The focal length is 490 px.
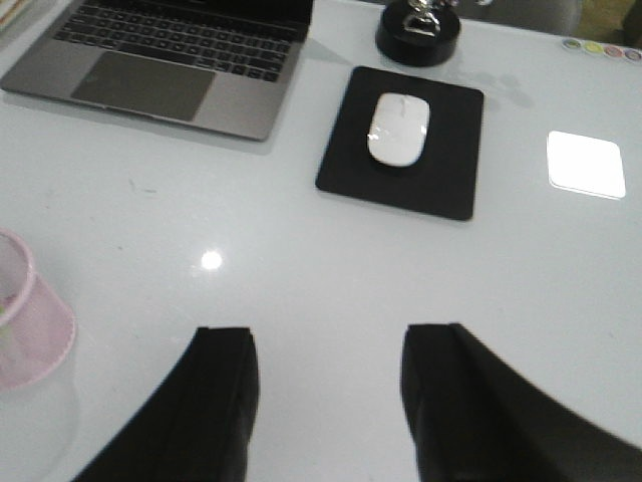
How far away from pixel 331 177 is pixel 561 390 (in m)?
0.280

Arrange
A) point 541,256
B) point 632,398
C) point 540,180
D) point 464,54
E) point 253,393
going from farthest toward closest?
point 464,54, point 540,180, point 541,256, point 632,398, point 253,393

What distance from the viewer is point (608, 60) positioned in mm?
661

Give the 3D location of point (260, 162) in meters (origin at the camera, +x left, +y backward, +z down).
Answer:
(0.060, -0.517, -0.070)

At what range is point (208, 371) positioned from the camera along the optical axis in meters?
0.096

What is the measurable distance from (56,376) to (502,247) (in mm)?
401

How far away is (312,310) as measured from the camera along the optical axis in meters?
0.427

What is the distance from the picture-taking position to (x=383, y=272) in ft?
1.488

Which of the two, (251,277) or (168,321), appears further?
(251,277)

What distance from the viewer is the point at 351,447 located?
0.368 metres

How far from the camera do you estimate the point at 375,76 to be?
1.987ft

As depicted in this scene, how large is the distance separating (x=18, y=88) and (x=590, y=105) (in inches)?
25.92

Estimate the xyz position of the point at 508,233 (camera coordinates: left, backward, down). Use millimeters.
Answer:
(-187, -489, 4)

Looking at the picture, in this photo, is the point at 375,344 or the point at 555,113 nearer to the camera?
the point at 375,344

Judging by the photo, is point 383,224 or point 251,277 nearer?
point 251,277

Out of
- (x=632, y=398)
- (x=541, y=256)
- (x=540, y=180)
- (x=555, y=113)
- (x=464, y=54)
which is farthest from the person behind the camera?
(x=464, y=54)

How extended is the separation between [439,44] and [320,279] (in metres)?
0.348

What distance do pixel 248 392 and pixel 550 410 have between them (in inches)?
2.23

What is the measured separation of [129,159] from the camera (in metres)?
0.506

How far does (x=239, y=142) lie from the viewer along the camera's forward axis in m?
0.530

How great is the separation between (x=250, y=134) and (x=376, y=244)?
18.2 cm

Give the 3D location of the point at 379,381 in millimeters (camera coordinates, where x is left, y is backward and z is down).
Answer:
(-50, -397, 122)

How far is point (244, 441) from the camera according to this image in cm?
9.6
